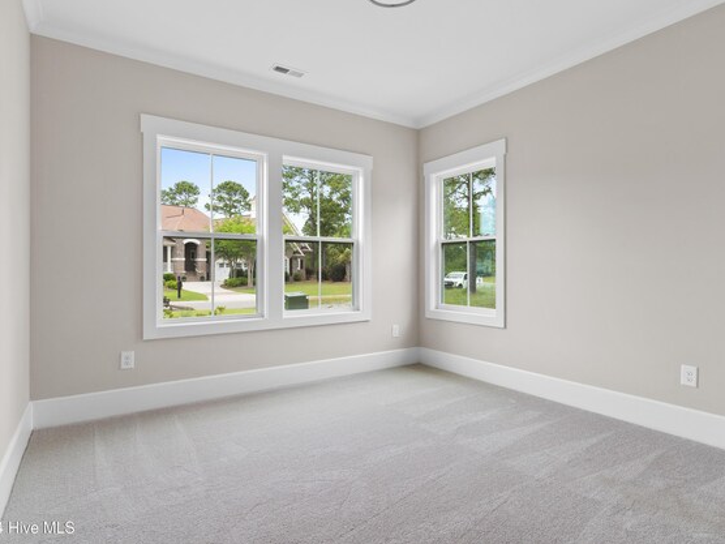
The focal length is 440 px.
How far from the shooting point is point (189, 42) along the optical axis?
328 centimetres

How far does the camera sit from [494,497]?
208 cm

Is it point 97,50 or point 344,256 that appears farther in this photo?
point 344,256

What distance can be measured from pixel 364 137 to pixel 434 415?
283 cm

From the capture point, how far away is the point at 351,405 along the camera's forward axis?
3.49 metres

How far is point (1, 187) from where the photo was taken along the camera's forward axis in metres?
2.12

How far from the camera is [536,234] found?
3.73 meters

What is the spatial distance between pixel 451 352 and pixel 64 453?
130 inches

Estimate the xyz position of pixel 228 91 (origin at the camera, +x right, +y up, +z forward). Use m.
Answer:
(-1.13, 1.53, 3.78)

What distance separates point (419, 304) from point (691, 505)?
10.4 feet

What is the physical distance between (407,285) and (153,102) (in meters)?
2.95

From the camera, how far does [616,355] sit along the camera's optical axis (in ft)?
10.3

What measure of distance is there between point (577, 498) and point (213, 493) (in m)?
1.74

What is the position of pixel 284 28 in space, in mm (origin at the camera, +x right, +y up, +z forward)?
(-534, 1685, 3073)

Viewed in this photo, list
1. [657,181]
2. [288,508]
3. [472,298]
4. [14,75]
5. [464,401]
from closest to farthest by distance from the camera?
[288,508] < [14,75] < [657,181] < [464,401] < [472,298]

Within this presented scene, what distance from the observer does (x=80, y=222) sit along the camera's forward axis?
3165 mm

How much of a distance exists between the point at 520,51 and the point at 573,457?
9.47ft

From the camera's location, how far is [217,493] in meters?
2.16

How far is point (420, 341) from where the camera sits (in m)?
4.97

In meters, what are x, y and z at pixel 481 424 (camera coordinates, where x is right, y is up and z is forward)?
(0.83, -1.06, 3.04)

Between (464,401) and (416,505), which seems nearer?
(416,505)

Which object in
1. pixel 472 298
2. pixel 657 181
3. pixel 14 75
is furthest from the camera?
pixel 472 298
